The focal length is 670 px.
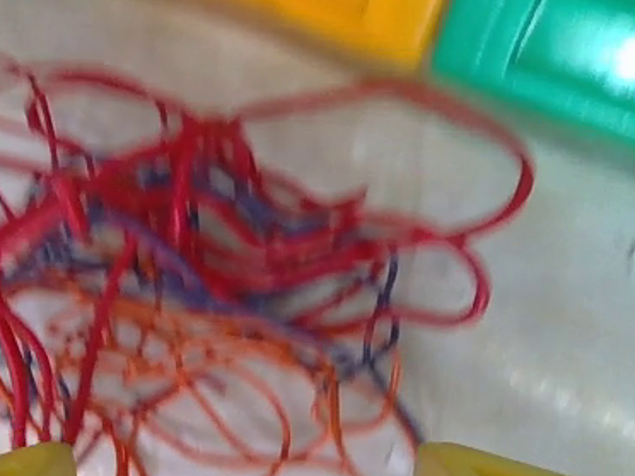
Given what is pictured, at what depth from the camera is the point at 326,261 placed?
0.166m

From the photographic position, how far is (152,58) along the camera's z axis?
0.619 feet

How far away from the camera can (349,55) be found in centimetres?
18.3

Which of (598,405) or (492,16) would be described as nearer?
(492,16)

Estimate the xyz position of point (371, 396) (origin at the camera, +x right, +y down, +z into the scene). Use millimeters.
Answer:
(13, 40, 175)

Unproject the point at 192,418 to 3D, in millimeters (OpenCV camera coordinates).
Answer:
(-34, 49, 179)

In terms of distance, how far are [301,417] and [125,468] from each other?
0.166ft

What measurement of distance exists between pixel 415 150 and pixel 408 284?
0.035 m

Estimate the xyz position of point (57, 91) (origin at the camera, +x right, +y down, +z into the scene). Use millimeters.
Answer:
(-77, -44, 191)

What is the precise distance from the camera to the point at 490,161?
177mm

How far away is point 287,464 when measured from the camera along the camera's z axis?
17.6 cm

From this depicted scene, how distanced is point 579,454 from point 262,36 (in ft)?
0.441

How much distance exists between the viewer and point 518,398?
0.564ft

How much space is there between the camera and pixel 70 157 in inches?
7.41

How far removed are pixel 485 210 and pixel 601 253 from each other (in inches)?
1.15

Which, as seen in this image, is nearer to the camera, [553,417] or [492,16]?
[492,16]

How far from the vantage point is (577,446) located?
0.557ft

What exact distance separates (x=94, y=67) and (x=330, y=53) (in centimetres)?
6.9

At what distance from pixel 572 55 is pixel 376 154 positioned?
0.056 metres

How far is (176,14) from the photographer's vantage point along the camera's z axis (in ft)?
0.620

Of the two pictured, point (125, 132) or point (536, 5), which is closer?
point (536, 5)
